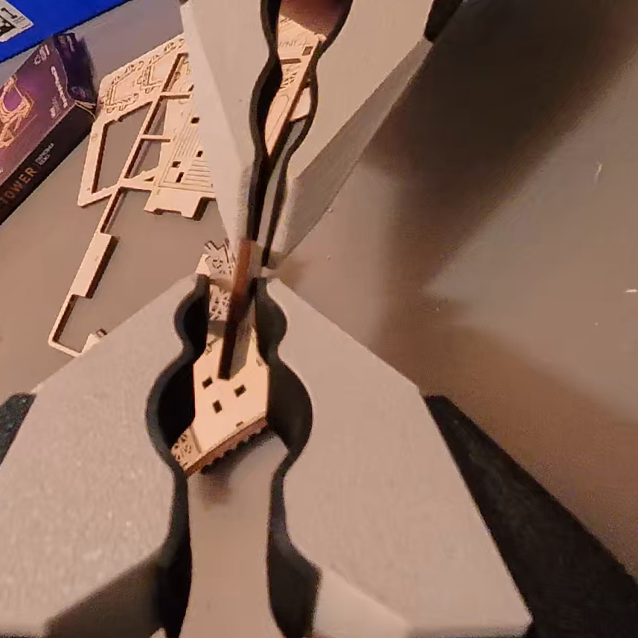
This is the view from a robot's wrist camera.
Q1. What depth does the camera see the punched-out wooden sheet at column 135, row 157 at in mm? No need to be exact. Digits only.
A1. 299

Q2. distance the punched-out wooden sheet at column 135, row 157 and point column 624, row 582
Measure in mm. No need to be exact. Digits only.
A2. 284

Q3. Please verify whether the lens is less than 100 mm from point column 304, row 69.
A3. No.

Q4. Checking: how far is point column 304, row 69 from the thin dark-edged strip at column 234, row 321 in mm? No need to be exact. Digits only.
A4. 166

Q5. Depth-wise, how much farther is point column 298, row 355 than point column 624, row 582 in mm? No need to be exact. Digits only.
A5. 33

